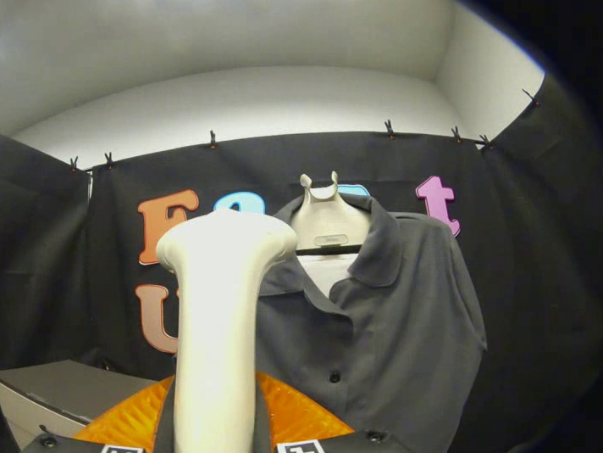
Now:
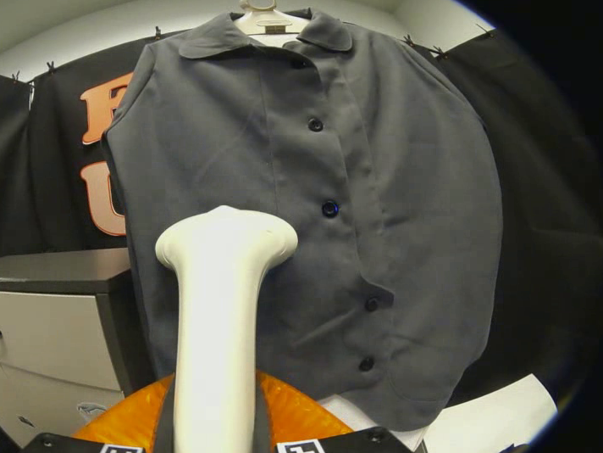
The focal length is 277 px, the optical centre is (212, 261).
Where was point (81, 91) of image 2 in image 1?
[139, 200]
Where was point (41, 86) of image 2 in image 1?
[100, 180]
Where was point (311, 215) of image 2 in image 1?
hidden
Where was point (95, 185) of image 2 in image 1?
[149, 305]
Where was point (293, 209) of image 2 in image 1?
hidden
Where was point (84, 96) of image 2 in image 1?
[141, 207]
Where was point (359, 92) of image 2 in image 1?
[387, 341]
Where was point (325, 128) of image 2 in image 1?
[347, 383]
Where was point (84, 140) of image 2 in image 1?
[140, 259]
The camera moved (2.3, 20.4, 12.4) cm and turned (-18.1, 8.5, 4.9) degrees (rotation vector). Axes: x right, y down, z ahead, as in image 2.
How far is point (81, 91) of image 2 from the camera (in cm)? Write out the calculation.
In image 1: (139, 200)
Lens distortion: too large to triangulate
Depth: about 85.4 cm
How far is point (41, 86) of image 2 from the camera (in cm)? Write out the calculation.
In image 1: (100, 180)
Lens distortion: too large to triangulate
Depth: about 85.9 cm
